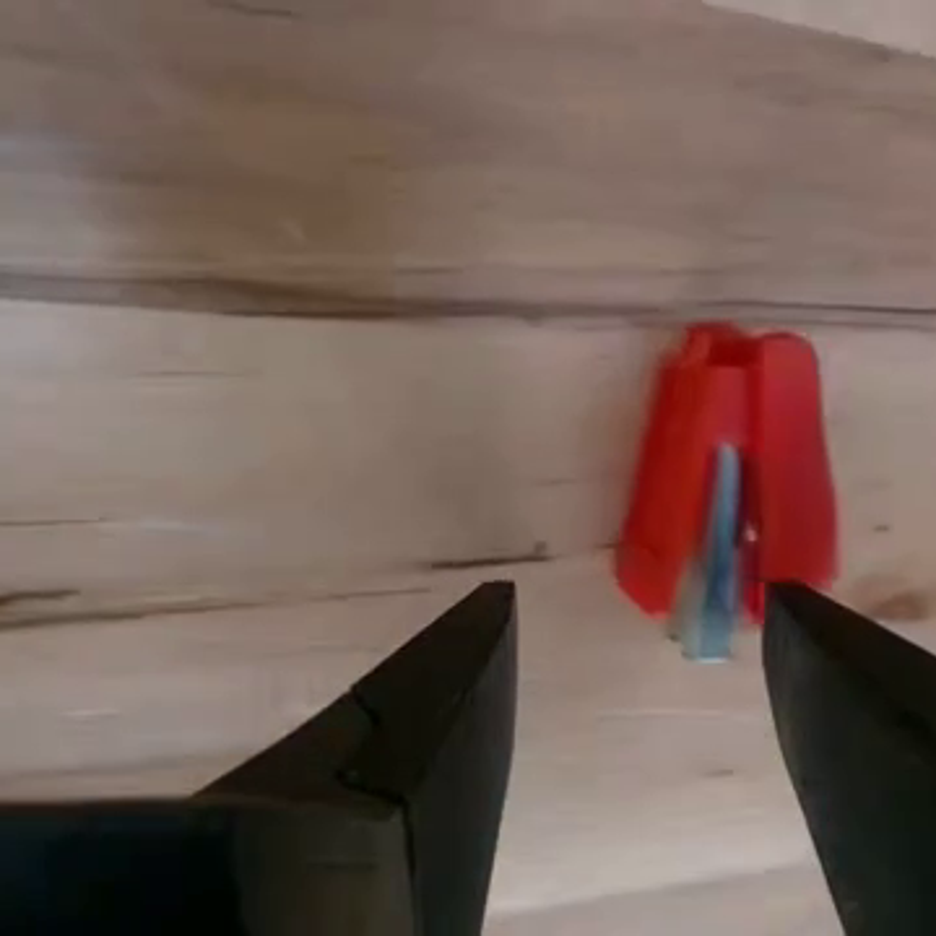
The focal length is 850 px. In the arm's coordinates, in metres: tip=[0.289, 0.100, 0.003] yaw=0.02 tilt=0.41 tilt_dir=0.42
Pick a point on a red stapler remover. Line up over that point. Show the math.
Red stapler remover: pixel (726, 508)
Where the gripper would land: (629, 593)
Gap right in the picture ≈ 0.009 m
Gap up in the picture ≈ 0.013 m
Picture right, in the arm's axes = (cos(yaw), sin(yaw)) = (cos(0.02), sin(0.02)) = (1.000, 0.020)
Picture up, in the arm's axes = (-sin(yaw), cos(yaw)) = (-0.020, 1.000)
Move = gap right × picture right + gap up × picture up = 0.009 × (1.000, 0.020) + 0.013 × (-0.020, 1.000) = (0.009, 0.013) m
New position = tip + move = (0.289, 0.100) + (0.009, 0.013) = (0.298, 0.113) m
Length of the move = √(0.009² + 0.013²) = 0.016 m
Already lined up (within 0.02 m)? 0.016 < 0.02, so yes
